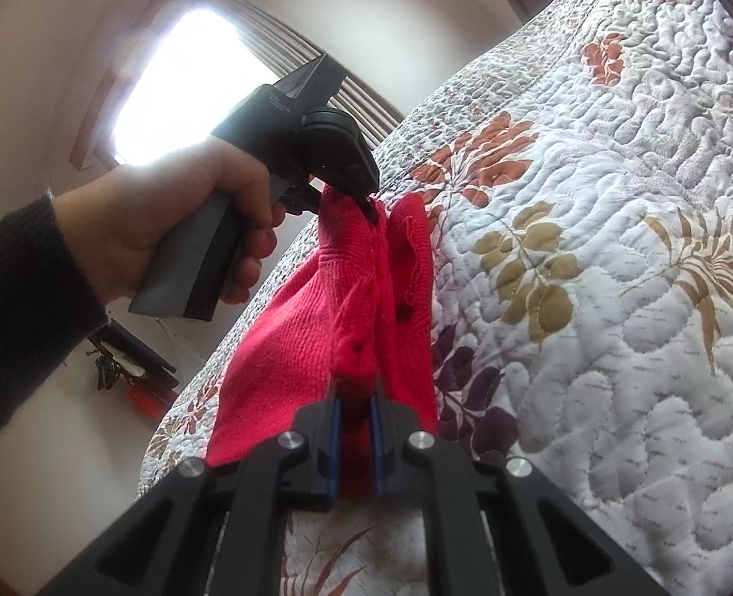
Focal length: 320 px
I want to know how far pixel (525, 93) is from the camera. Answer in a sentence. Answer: I'd estimate 259 mm.
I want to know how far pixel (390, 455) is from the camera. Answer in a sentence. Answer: I'd estimate 77 mm.
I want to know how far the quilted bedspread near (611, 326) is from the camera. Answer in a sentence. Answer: I'd estimate 83 mm.
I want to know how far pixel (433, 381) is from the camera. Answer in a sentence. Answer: I'd estimate 160 mm.
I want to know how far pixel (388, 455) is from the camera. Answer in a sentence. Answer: I'd estimate 77 mm.
